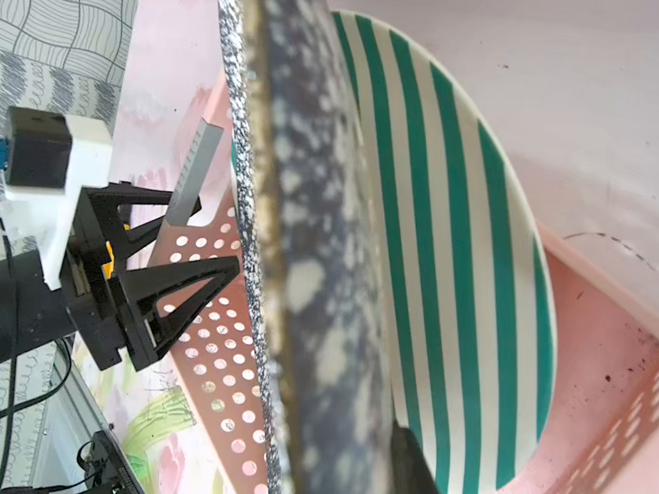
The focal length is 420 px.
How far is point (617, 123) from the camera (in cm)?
20.6
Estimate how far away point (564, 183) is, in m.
0.219
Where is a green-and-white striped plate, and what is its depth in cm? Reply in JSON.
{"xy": [472, 331], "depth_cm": 18.1}
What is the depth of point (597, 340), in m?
0.202
